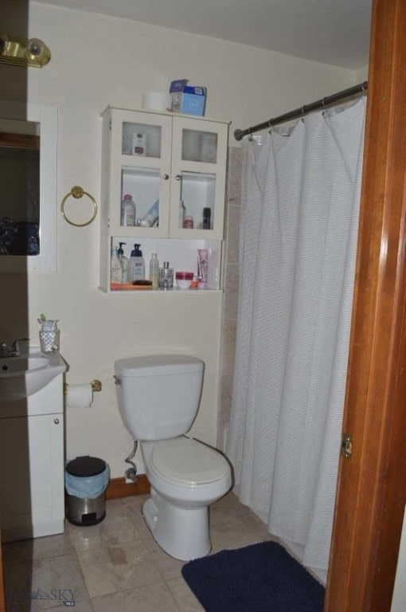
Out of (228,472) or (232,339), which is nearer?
(228,472)

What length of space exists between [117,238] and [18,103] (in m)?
0.73

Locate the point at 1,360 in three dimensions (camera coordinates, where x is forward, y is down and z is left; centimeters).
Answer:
(212, 24, 88)

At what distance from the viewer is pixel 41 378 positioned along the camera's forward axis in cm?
203

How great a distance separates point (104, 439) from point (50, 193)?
1245mm

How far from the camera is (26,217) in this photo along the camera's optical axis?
221 centimetres

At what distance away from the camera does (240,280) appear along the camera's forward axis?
2.54m

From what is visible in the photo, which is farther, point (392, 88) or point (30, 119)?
point (30, 119)

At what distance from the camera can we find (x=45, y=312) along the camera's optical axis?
90.0 inches

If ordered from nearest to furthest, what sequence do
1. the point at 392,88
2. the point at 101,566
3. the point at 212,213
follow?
the point at 392,88
the point at 101,566
the point at 212,213

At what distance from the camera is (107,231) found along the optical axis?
220 centimetres

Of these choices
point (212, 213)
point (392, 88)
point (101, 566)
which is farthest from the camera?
point (212, 213)

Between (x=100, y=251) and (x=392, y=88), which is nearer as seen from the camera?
(x=392, y=88)

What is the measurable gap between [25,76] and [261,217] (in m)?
1.21

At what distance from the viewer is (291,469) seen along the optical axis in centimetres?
205

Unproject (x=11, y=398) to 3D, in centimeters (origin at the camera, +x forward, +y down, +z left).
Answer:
(201, 39, 80)

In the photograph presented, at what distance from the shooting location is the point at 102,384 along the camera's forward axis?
2436 millimetres

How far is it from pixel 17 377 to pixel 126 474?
883 mm

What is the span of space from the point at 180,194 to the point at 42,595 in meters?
1.77

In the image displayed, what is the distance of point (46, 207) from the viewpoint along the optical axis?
222 centimetres

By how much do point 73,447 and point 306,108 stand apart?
192 centimetres

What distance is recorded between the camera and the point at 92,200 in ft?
7.55

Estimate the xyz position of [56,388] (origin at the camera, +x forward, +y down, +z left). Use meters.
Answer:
(2.10, 0.36, 0.64)
